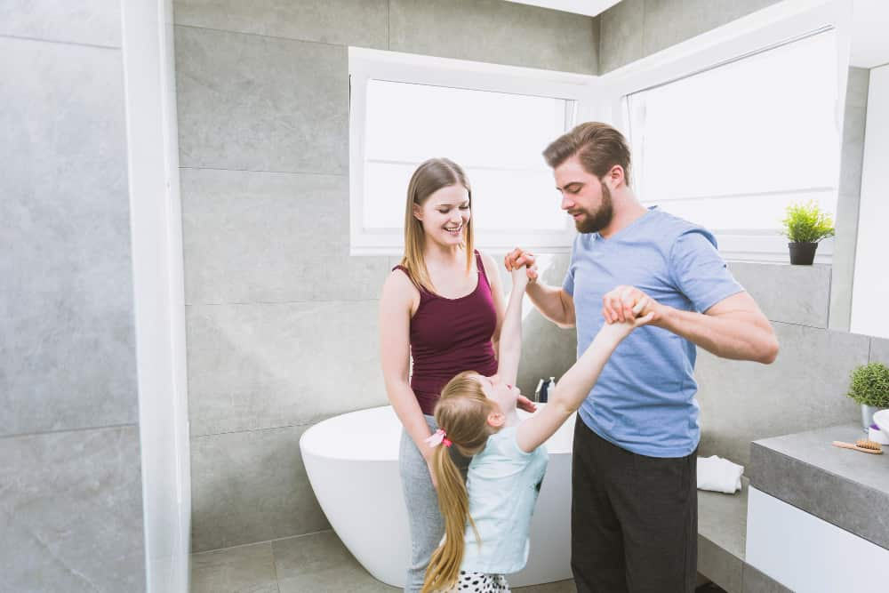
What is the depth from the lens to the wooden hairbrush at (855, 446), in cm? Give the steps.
Edges: (832, 442), (883, 451)
Actual size across the view ≈ 15.4 cm
Size in pixels = √((883 - 832)² + (451 - 442)²) = 52 px
Focal length ≈ 600 px
Depth = focal length · actual size / size in pixels = 600 · 15.4 / 52 = 177.7 cm
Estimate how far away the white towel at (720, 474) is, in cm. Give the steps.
Edges: (696, 474), (743, 474)
Actual size across the view ≈ 19.8 cm
Size in pixels = 743 - 696 = 47 px
Depth = focal length · actual size / size in pixels = 600 · 19.8 / 47 = 252.8 cm
